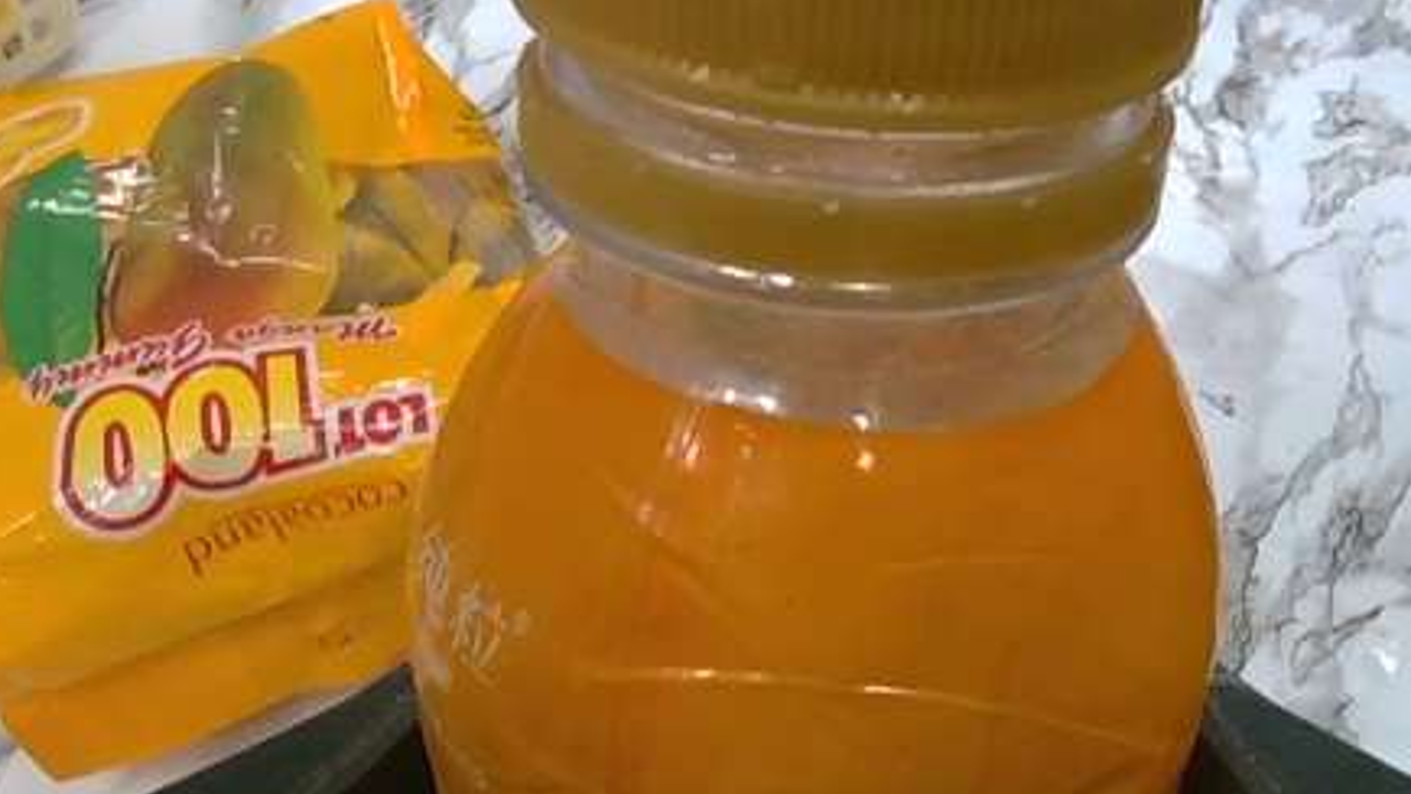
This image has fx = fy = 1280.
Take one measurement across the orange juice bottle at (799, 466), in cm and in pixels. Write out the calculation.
True size ≈ 5.5 cm
Endpoints: (431, 465), (1204, 469)
Size in the image = √((1204 − 431)² + (469 − 465)²) = 773 px
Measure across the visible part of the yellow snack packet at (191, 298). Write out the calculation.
True size ≈ 14.3 cm
Endpoints: (141, 73), (280, 698)
Size in the image = √((280 − 141)² + (698 − 73)²) = 640 px
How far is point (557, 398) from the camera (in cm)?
7.9
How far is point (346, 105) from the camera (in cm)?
30.4
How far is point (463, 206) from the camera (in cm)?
30.9
